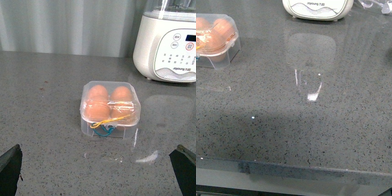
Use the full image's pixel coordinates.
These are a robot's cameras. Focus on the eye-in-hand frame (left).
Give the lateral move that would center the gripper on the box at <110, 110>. 4.1 cm right
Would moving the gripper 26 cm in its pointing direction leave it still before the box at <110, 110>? no
